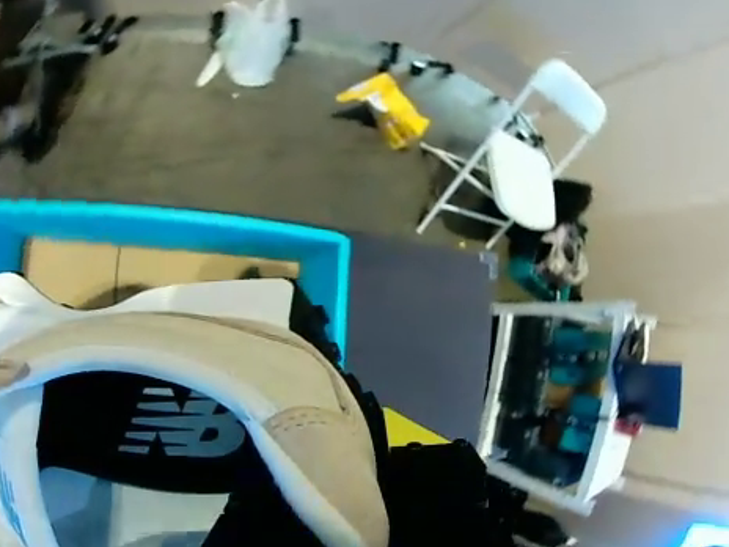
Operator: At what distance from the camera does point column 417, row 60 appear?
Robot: The depth is 1.44 m.
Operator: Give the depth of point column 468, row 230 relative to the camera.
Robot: That's 1.53 m.
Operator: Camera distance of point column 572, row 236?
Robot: Roughly 1.54 m from the viewpoint.
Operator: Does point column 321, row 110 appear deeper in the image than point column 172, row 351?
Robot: Yep
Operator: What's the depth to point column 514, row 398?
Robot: Roughly 1.31 m from the viewpoint.
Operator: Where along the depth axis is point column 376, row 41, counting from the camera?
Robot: I'd say 1.42 m.
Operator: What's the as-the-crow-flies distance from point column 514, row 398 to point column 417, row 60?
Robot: Straight line: 1.71 m.
